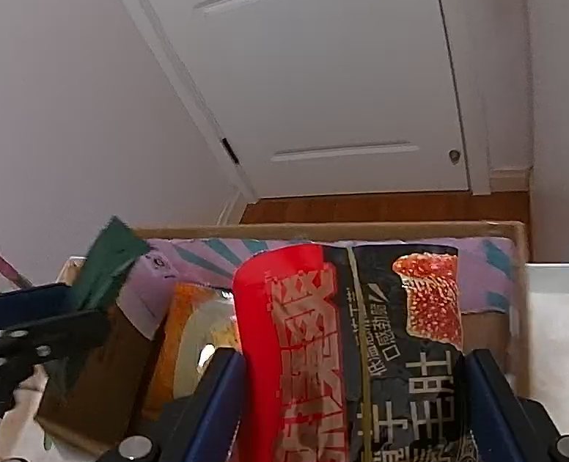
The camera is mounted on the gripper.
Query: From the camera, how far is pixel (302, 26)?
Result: About 105.9 centimeters.
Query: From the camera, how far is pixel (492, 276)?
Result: About 26.0 centimeters.
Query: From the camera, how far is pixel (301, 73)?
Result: About 118.1 centimeters.
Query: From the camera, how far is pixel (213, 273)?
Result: About 36.3 centimeters.
